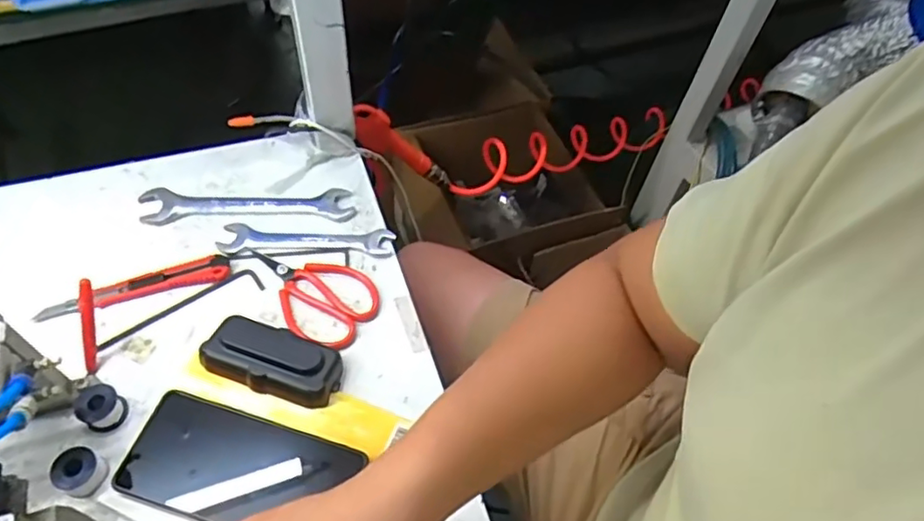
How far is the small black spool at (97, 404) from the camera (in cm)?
46.5
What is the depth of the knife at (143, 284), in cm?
53.3
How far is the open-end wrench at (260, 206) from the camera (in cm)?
59.5
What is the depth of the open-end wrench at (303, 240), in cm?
57.4
